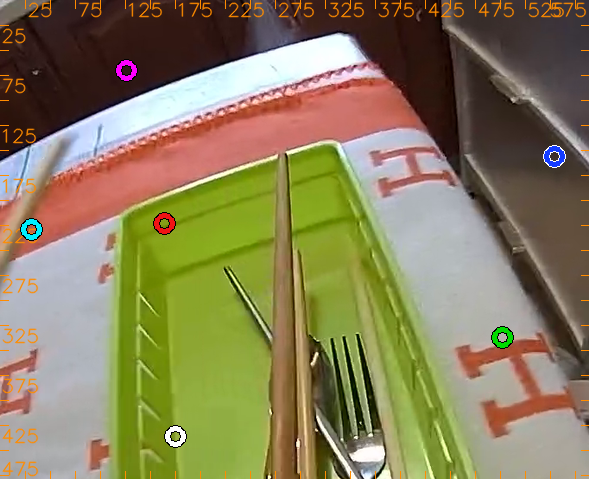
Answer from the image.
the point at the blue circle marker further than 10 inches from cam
Yes.
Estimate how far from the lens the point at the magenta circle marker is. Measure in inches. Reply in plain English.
It's roughly 37 inches from the lens.
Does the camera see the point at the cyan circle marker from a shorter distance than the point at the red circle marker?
No.
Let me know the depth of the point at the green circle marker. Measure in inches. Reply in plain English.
The point at the green circle marker sits about 8 inches away.
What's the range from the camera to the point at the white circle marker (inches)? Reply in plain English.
I'd say 8 inches.
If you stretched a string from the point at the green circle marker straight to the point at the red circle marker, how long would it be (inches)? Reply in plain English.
Somewhere around 7 inches.
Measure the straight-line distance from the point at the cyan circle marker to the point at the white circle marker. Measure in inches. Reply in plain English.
About 10 inches.
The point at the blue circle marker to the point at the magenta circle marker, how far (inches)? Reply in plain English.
I get 30 inches.
